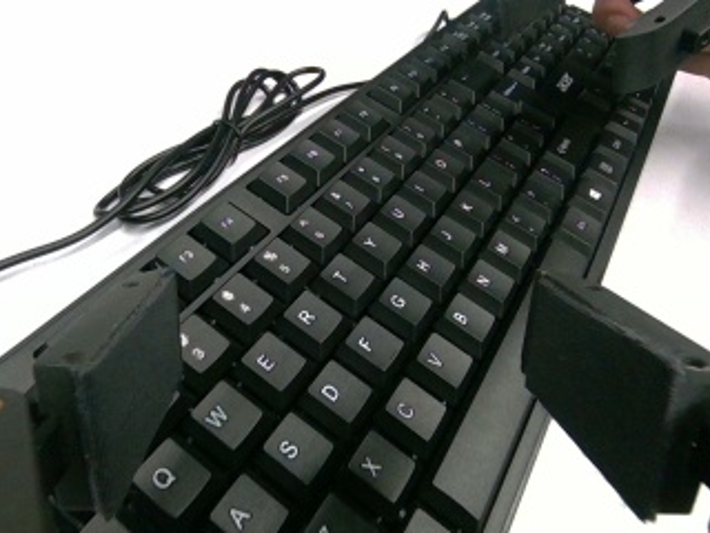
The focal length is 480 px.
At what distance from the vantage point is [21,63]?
212 mm

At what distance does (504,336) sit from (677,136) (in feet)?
0.710

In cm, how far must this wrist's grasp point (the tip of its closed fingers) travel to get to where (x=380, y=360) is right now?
3.3

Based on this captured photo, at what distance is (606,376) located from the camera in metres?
0.079

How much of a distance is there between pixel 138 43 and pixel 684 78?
350mm

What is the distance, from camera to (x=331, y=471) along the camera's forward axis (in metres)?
0.121

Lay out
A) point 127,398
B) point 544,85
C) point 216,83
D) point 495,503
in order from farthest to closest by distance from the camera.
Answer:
point 544,85 > point 216,83 > point 495,503 > point 127,398

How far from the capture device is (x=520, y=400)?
5.73 inches

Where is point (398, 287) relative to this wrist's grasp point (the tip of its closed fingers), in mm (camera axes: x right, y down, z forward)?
(15, -1, 43)

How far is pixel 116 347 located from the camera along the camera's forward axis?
0.067 meters

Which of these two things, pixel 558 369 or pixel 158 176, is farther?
pixel 158 176

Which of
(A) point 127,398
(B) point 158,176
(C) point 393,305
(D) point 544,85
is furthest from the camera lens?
(D) point 544,85

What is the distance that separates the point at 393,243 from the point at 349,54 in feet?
0.513

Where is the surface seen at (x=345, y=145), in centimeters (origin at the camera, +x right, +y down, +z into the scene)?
(-0.4, -4.8, 19.1)

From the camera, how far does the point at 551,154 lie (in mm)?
225

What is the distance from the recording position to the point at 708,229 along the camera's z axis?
0.246 metres

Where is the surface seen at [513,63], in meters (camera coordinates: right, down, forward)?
(0.087, -0.112, 0.274)

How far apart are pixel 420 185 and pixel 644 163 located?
13.4cm

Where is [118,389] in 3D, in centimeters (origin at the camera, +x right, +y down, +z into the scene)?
(-3.5, 1.8, 6.8)

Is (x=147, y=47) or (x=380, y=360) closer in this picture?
(x=380, y=360)

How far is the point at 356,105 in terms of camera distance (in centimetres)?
21.0

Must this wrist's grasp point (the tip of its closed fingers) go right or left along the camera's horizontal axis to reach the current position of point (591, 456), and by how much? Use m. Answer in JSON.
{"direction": "right", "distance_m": 0.040}

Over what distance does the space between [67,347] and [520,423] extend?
0.397ft

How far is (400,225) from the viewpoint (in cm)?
17.4

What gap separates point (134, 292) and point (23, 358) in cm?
6.0

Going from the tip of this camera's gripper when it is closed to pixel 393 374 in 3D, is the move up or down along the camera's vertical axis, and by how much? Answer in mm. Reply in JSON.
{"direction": "down", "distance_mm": 24}

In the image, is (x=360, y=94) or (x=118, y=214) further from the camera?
(x=360, y=94)
